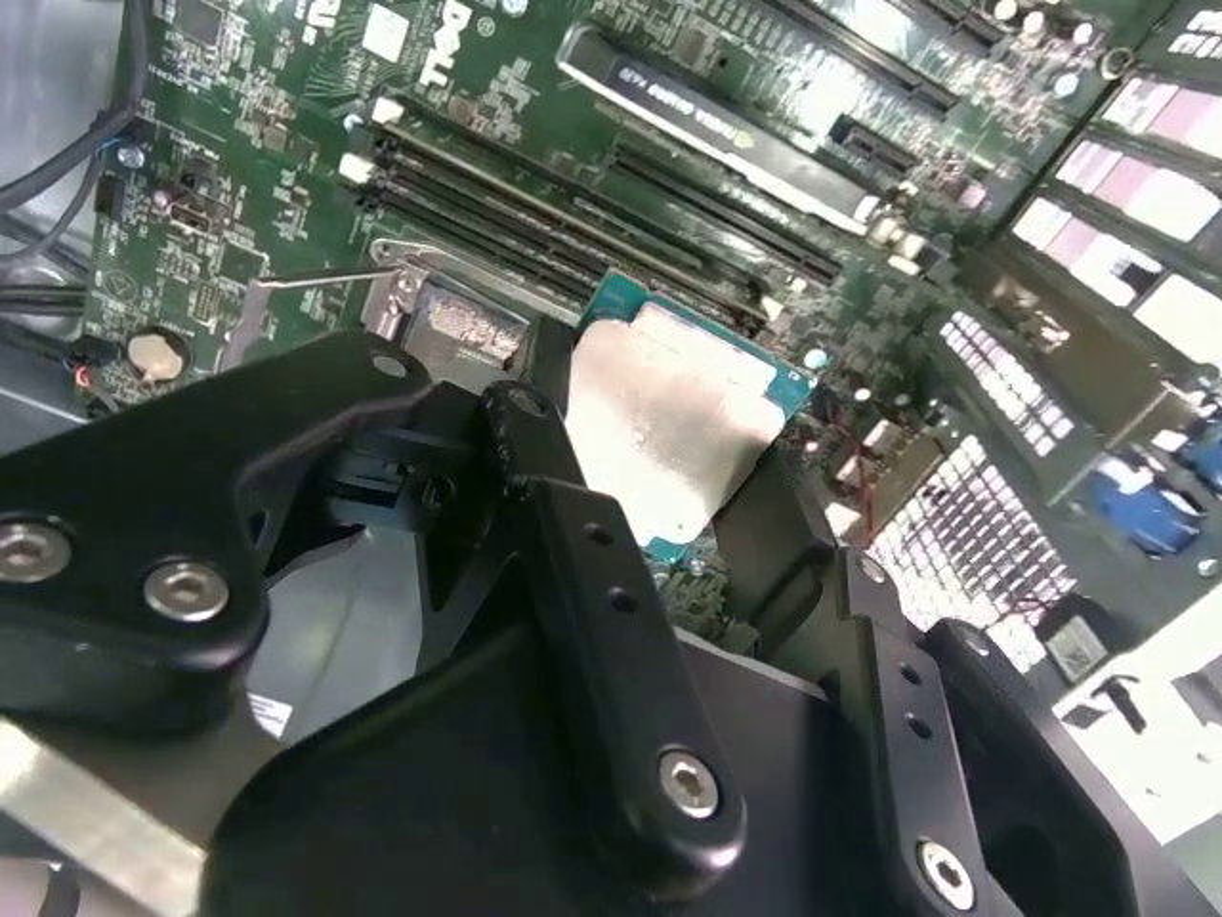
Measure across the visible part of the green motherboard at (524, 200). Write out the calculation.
True size ≈ 31.9 cm
Edge pixels: (98, 200), (1018, 200)
Size in pixels = 1018 - 98 = 920 px
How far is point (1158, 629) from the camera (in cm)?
16.1
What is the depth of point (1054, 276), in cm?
23.2
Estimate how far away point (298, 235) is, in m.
0.270
